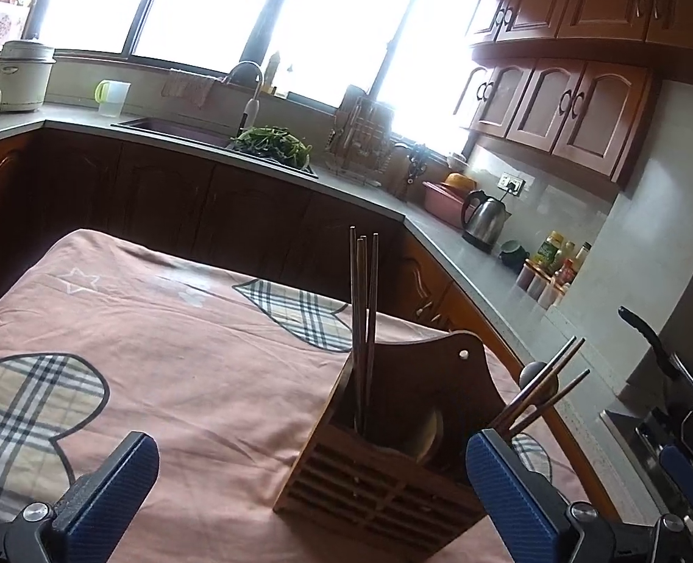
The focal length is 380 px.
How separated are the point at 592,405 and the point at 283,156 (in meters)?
1.325

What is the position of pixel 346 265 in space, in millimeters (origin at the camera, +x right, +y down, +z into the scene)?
(0, -63, 1469)

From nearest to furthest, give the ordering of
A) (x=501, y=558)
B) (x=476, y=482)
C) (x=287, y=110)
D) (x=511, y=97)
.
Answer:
(x=476, y=482) → (x=501, y=558) → (x=511, y=97) → (x=287, y=110)

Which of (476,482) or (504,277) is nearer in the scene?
(476,482)

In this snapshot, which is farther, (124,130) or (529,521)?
(124,130)

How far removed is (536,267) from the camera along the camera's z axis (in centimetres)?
117.5

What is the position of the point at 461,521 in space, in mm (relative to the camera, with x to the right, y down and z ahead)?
(91, 174, 229)

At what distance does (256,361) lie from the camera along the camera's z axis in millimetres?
418

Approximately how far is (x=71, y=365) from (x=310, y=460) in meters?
0.248

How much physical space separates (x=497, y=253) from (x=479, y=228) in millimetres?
149

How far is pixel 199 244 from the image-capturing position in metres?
1.322

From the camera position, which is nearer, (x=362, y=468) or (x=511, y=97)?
(x=362, y=468)

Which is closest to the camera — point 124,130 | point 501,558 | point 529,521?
point 529,521

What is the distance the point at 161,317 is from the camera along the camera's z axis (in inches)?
16.22

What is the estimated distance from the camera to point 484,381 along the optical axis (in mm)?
263

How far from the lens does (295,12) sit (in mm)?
1621

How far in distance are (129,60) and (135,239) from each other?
1116mm

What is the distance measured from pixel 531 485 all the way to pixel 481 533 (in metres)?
0.334

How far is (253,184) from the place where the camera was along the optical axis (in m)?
1.266

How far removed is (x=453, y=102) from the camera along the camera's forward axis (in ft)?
5.957

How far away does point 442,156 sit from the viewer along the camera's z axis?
205.8 cm

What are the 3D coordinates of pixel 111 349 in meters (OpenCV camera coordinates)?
(-0.241, 0.065, 0.330)

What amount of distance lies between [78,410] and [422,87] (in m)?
2.183
